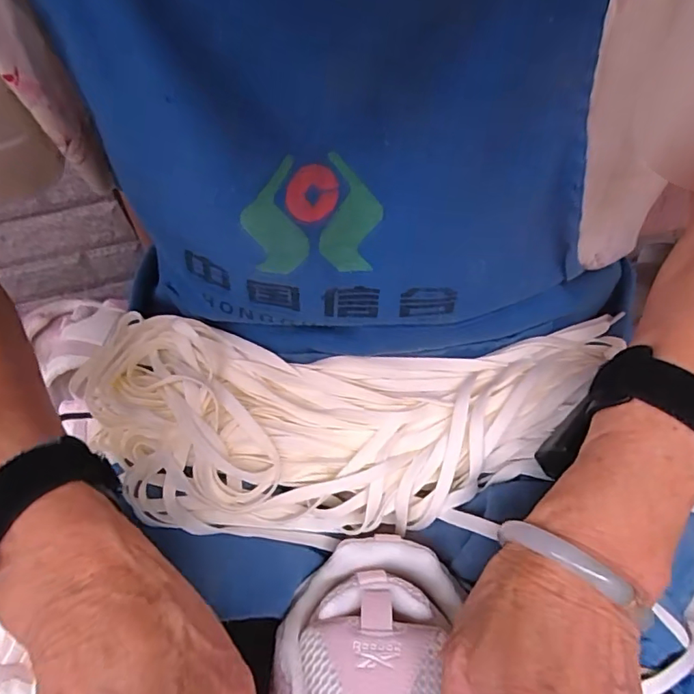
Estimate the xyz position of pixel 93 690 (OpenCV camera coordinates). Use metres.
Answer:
(-0.081, 0.109, 0.166)

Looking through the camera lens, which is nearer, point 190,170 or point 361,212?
point 190,170

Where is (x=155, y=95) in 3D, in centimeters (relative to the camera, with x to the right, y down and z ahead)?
(-7.2, -9.5, 19.6)

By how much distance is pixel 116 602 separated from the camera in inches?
7.08

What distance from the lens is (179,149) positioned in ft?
0.697

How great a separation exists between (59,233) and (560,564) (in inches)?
25.97

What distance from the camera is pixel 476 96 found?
0.202 m

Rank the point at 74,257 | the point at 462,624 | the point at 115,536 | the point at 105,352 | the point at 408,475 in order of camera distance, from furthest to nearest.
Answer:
the point at 74,257 → the point at 105,352 → the point at 408,475 → the point at 462,624 → the point at 115,536

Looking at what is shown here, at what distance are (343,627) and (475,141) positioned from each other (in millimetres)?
229

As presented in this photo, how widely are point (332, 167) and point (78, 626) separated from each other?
199mm

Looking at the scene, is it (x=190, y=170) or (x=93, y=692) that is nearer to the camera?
(x=93, y=692)

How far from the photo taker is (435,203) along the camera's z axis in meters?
0.241

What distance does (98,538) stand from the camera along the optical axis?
0.189 meters

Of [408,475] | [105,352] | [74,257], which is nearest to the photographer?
[408,475]

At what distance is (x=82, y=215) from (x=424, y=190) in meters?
0.535

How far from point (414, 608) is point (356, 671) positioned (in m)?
0.046

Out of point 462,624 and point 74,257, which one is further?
point 74,257

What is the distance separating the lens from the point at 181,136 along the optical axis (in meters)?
0.207

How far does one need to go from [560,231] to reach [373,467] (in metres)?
0.162

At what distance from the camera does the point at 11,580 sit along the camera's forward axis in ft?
0.612

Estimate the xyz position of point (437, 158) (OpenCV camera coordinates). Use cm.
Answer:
(3.9, -8.1, 22.4)

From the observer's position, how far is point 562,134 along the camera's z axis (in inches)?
8.60

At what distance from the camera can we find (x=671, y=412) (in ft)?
0.723
